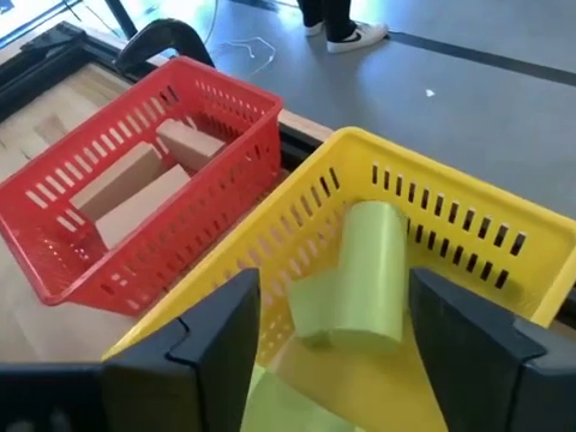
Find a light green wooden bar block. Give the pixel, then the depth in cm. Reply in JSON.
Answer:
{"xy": [355, 288], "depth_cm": 16.8}

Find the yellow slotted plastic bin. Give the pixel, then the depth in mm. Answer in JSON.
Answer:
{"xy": [510, 240], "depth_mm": 152}

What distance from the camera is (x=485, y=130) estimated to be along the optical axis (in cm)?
129.4

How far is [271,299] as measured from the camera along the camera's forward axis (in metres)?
0.194

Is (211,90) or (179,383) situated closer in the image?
(179,383)

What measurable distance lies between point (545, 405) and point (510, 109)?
4.967 ft

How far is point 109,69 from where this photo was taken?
40.7cm

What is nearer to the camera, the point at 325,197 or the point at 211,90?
the point at 325,197

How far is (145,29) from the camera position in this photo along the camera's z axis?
0.355 m

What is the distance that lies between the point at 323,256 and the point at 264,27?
6.988 feet

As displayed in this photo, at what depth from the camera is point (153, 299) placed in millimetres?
229

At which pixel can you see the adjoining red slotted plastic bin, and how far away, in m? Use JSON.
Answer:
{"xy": [101, 228], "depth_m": 0.227}

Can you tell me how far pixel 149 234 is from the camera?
19.6 centimetres

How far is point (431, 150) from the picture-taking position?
1.301 m

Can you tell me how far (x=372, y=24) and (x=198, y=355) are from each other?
195.0 cm

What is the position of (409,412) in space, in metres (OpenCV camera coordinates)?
(0.051, 0.082, 0.160)

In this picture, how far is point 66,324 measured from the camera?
23.5 cm

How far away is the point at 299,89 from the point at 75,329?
1.583m

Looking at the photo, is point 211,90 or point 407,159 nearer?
point 407,159

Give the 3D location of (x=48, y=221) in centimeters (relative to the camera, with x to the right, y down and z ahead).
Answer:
(-15.3, 0.3, 25.2)
